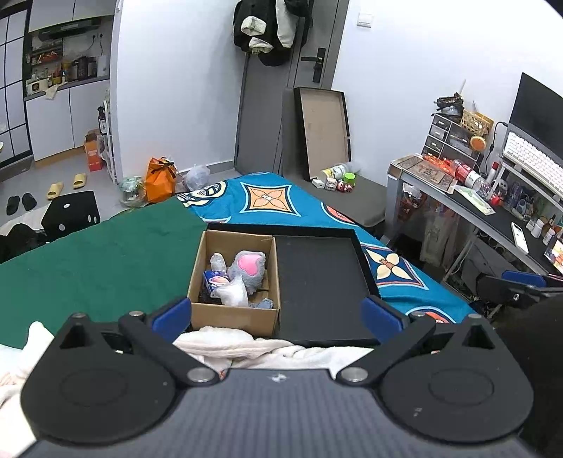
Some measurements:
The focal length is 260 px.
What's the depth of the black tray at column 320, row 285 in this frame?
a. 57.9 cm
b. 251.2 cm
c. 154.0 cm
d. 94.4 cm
a
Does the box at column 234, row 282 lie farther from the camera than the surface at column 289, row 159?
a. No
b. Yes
a
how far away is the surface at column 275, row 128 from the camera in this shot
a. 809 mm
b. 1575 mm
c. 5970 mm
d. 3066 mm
b
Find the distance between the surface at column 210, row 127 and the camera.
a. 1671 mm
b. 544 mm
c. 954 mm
a
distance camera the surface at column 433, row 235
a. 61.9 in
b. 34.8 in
b
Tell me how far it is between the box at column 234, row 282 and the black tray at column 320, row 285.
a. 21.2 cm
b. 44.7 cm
a
